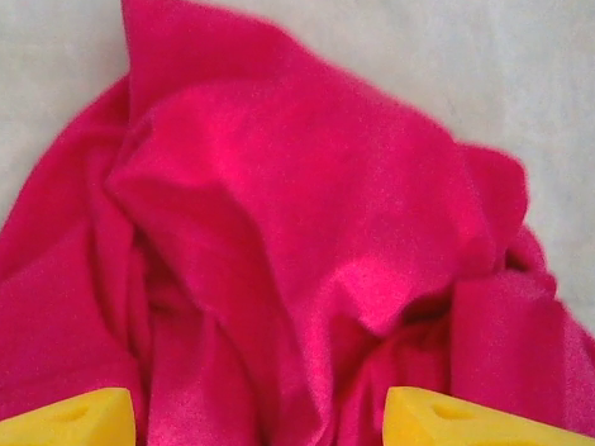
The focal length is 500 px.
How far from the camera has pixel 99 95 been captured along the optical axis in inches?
7.72

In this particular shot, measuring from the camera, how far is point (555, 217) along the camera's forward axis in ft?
1.184

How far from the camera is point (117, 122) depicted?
19.1 cm

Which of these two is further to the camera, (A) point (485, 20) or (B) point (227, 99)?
(A) point (485, 20)

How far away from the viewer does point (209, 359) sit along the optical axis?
179mm

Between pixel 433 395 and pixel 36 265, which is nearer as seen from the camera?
pixel 433 395

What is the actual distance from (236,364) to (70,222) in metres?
0.082

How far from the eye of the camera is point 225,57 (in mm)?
189

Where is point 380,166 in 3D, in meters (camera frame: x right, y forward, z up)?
(0.030, 0.184, 0.020)

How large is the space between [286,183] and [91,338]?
0.288 feet

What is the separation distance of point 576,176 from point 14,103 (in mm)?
365

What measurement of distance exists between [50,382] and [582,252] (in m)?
0.364

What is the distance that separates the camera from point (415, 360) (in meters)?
0.206

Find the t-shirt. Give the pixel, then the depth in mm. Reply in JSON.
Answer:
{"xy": [275, 236], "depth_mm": 178}

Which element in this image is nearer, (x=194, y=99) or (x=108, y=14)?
(x=194, y=99)

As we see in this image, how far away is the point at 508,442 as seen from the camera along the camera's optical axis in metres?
0.073

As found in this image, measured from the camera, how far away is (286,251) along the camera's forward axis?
0.585ft

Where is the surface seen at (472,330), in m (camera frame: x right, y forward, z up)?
(0.071, 0.208, -0.044)
